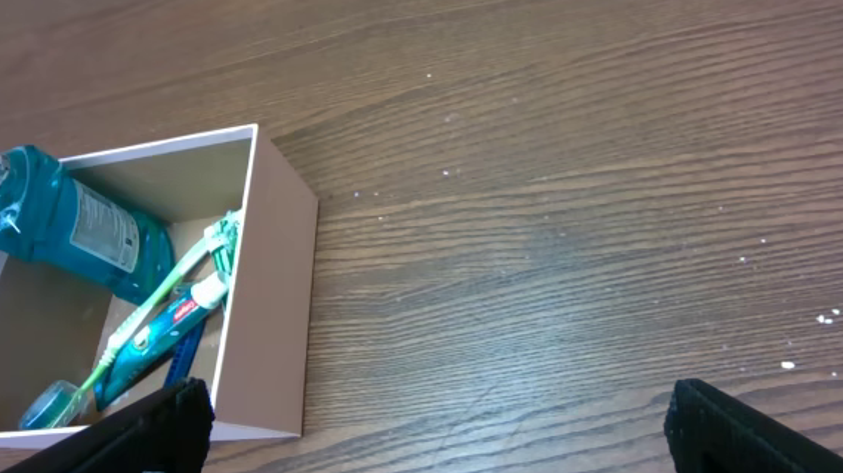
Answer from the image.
Aligning the TCP with the bottle at (65, 231) requires a shift to the left.
To be level with the bottle at (65, 231), the gripper must still advance 209 mm.
